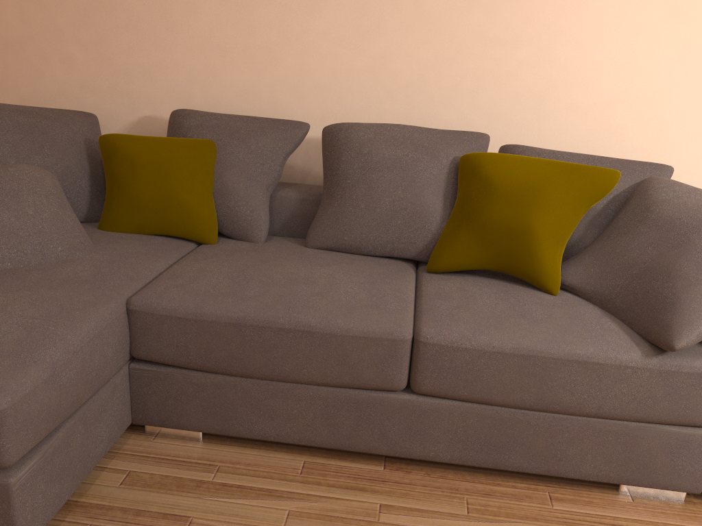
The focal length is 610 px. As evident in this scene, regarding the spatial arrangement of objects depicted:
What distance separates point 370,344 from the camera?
2.02 metres

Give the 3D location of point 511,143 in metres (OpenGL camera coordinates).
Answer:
(0.84, 0.62, -3.18)

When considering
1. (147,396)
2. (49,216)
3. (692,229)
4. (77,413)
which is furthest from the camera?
(49,216)

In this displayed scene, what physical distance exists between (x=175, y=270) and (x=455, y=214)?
3.80ft

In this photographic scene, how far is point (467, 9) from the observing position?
3.01m

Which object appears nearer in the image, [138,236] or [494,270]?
[494,270]

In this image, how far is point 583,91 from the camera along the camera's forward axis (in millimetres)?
3058

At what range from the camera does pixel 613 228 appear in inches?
92.6

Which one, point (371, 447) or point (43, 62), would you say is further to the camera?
point (43, 62)

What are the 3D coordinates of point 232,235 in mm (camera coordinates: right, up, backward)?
(-555, 130, -2836)

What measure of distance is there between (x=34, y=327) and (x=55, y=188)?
90 cm

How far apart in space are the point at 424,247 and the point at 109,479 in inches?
58.8

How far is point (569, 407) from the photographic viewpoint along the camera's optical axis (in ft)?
6.57

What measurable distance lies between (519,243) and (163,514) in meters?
1.56

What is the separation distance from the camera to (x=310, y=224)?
2.96m

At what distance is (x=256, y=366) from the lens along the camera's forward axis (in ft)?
6.87

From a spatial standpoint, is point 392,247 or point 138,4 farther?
point 138,4

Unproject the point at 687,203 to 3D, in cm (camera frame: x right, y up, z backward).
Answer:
(120, 21, -217)

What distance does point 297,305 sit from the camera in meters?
2.10

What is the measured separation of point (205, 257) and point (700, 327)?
1821mm

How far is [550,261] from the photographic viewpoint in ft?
7.54

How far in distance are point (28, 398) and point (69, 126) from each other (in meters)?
1.74

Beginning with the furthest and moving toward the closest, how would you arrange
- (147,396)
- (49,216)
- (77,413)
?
1. (49,216)
2. (147,396)
3. (77,413)
